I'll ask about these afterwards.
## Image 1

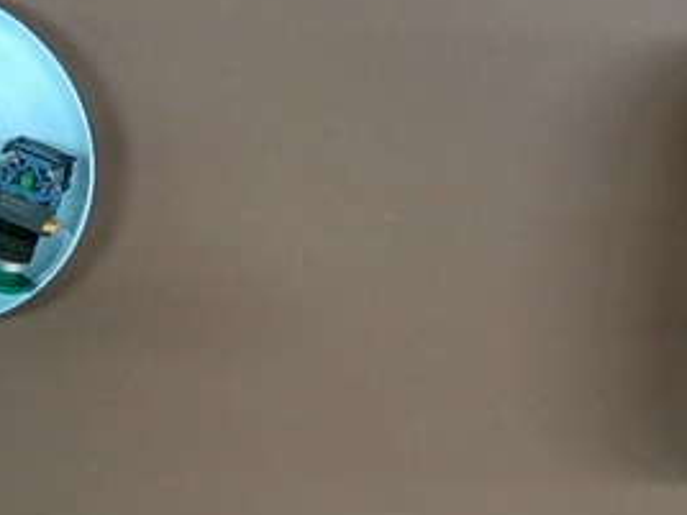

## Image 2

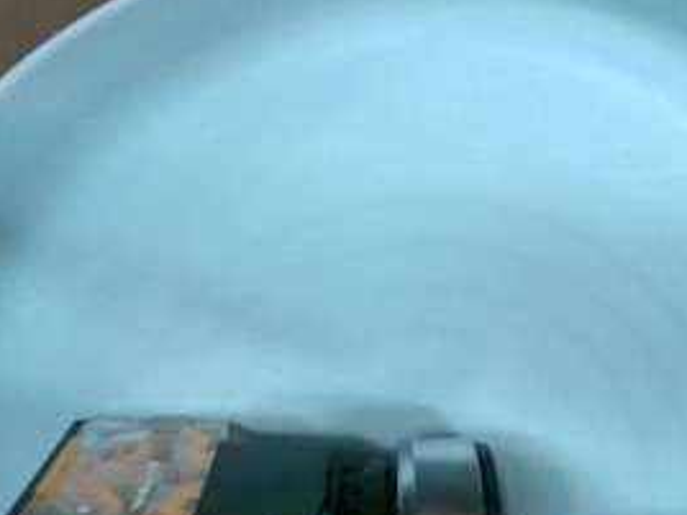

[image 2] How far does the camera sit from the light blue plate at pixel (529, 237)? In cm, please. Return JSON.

{"answer_cm": 15.6}

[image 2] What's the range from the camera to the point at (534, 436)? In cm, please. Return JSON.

{"answer_cm": 16.5}

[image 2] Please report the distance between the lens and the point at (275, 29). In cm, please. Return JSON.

{"answer_cm": 14.5}

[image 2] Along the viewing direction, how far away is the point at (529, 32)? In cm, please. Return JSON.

{"answer_cm": 14.6}

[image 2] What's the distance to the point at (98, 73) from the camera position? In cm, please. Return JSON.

{"answer_cm": 14.0}

